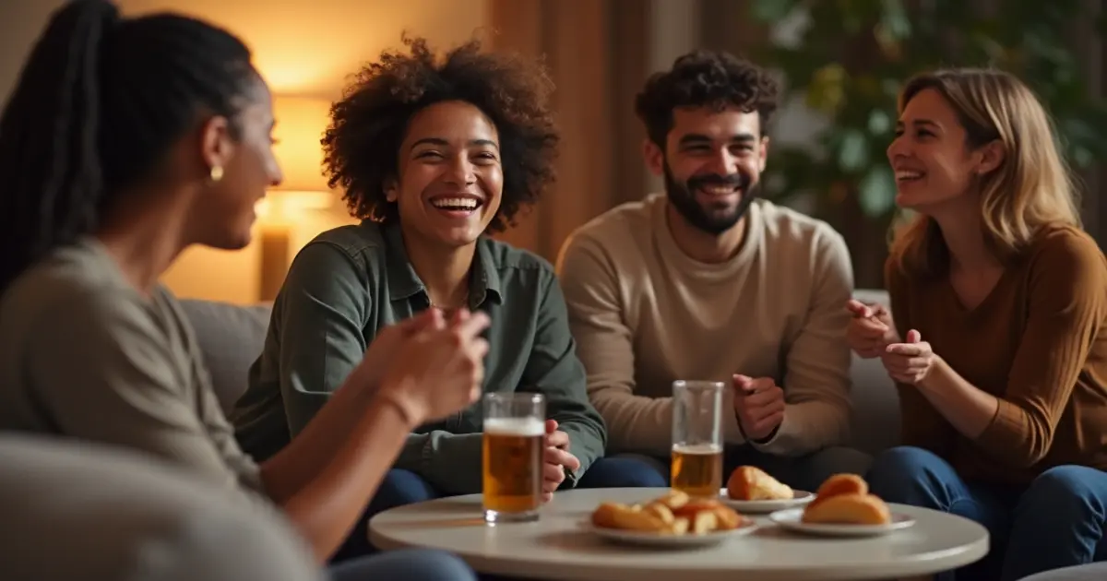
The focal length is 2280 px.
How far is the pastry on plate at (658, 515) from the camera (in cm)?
258.6
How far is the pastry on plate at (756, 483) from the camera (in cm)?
283.2
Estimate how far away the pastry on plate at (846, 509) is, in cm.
265.9
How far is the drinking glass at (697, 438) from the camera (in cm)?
280.3
